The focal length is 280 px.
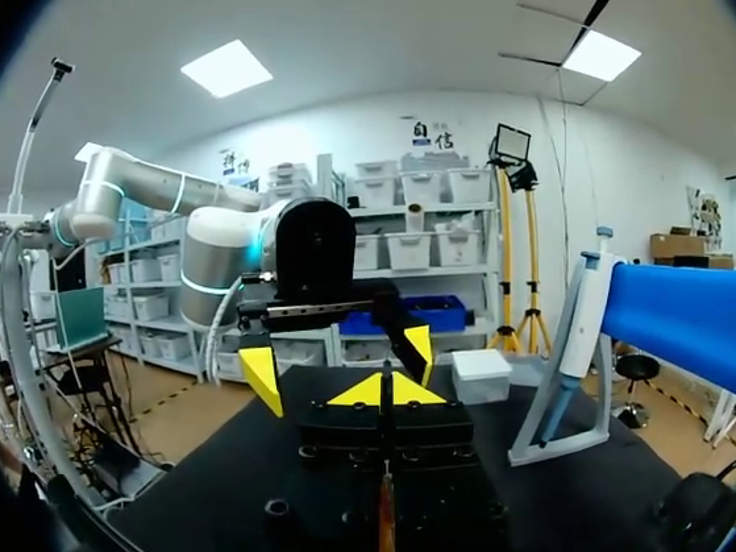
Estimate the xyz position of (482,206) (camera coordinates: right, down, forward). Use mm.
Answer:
(750, -464, 1686)

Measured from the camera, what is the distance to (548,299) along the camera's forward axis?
6.912 feet

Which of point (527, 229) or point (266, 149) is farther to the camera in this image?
point (266, 149)

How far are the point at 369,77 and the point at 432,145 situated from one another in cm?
85.3

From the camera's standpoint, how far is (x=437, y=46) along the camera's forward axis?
1526 millimetres

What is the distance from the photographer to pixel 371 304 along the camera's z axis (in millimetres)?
236

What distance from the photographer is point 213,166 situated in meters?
2.608

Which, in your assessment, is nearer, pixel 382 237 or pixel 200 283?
pixel 200 283

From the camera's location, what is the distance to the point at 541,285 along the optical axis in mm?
2111

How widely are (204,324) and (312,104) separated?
8.972 ft

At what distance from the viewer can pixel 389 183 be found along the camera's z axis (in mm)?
1877

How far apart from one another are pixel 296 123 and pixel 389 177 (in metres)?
1.320

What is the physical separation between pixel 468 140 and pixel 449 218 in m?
0.801

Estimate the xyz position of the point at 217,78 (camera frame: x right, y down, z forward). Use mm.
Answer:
(-1280, -1615, 1611)

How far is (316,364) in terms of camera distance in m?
2.048

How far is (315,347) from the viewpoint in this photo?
2.162m

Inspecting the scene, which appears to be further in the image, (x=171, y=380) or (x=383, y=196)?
(x=171, y=380)

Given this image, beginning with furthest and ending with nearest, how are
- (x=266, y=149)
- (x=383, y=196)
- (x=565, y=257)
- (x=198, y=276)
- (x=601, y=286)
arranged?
(x=266, y=149) → (x=565, y=257) → (x=383, y=196) → (x=198, y=276) → (x=601, y=286)

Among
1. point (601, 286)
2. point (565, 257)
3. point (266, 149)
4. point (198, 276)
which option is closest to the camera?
point (601, 286)

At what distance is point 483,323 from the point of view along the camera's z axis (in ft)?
5.946

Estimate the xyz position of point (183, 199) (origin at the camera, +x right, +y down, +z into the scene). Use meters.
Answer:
(-0.437, -0.177, 0.532)

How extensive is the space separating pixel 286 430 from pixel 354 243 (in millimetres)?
371

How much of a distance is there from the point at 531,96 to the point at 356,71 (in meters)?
1.738
